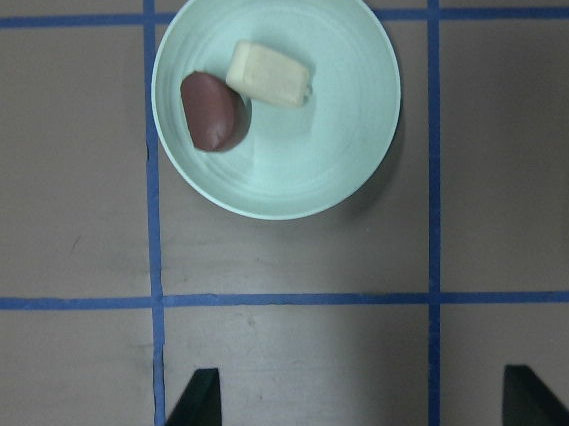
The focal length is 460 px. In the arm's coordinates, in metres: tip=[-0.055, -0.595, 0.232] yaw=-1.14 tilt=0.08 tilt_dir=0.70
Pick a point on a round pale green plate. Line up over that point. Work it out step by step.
Round pale green plate: pixel (330, 159)
Going straight down, the gripper lands at: (343, 269)
Offset right in the picture ≈ -0.010 m
Offset up in the picture ≈ 0.095 m
Picture right, in the arm's axes = (cos(yaw), sin(yaw)) = (cos(-1.14), sin(-1.14)) = (0.418, -0.909)
Picture up, in the arm's axes = (-sin(yaw), cos(yaw)) = (0.909, 0.418)
Move = offset right · picture right + offset up · picture up = -0.010 · (0.418, -0.909) + 0.095 · (0.909, 0.418) = (0.082, 0.049) m
New position = tip + move = (-0.055, -0.595) + (0.082, 0.049) = (0.027, -0.546) m
Length of the move = √(0.082² + 0.049²) = 0.096 m
Lined up already (within 0.02 m)? 0.096 ≥ 0.02, so no
